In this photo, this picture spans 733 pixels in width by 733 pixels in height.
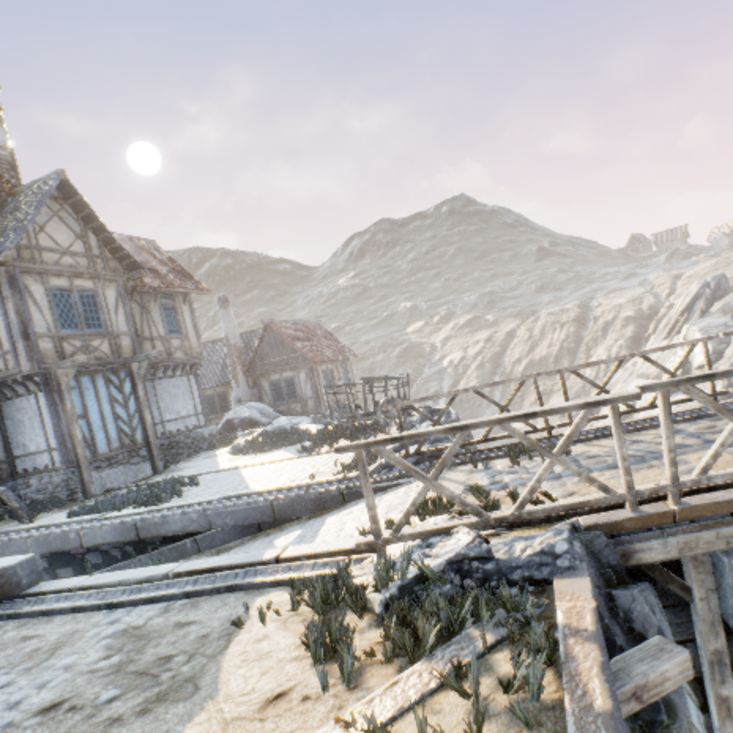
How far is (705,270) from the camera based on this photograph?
57282 millimetres

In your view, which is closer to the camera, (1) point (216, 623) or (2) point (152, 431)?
(1) point (216, 623)

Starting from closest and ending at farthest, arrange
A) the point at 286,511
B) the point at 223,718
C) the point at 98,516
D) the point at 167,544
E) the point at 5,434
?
the point at 223,718
the point at 286,511
the point at 167,544
the point at 98,516
the point at 5,434

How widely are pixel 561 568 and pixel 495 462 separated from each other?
409 centimetres

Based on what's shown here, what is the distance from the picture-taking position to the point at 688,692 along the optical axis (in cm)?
490

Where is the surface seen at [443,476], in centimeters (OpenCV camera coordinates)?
(127, 180, 799)

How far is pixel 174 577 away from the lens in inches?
245

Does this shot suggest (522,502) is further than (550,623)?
Yes

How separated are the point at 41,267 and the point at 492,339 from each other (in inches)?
2265

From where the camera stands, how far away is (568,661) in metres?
2.94

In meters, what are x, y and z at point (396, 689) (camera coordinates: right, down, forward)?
(0.20, 2.07, 3.13)

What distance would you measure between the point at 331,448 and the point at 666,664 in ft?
39.2

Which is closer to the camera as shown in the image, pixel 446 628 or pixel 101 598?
pixel 446 628

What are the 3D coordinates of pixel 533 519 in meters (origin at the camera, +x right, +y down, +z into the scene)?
(1.76, 1.61, 5.07)

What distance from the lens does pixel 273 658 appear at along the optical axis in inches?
157

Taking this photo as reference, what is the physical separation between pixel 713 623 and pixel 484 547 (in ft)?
8.10

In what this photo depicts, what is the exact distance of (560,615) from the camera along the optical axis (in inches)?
135

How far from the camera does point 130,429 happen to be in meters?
17.9

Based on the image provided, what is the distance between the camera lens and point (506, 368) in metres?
57.2

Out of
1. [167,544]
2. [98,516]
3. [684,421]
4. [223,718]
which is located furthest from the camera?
[98,516]

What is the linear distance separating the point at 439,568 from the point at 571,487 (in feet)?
8.69

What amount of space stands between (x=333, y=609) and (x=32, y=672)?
9.30ft

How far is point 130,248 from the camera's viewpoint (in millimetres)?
22771
